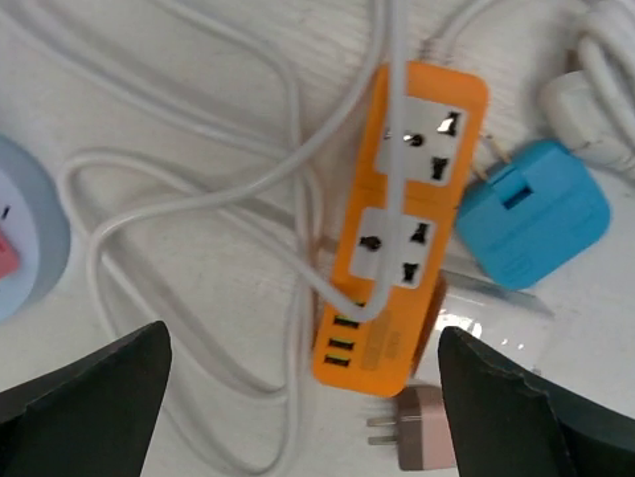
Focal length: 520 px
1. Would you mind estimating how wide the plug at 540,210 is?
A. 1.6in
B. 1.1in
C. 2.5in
C
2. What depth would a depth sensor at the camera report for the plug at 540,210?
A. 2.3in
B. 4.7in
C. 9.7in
C
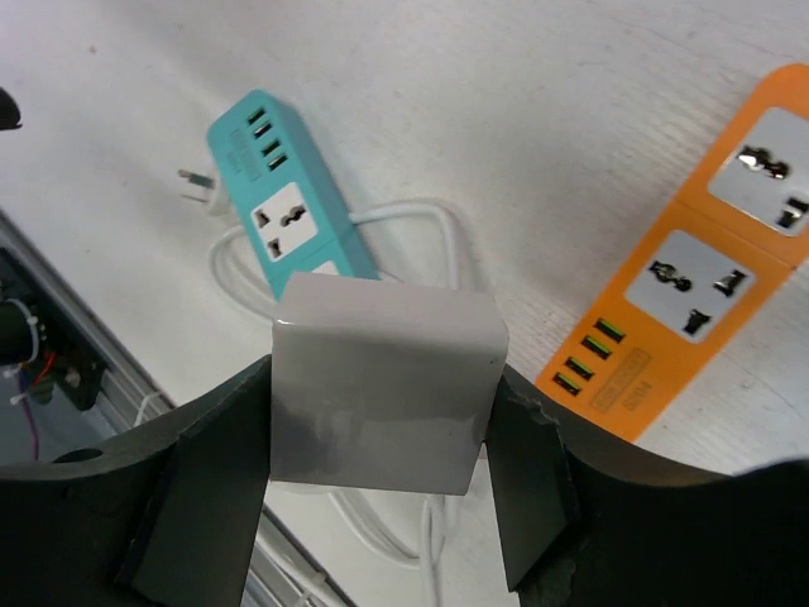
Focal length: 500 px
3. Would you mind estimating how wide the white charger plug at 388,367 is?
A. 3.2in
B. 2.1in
B
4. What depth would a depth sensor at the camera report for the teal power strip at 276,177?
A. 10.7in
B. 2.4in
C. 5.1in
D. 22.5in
A
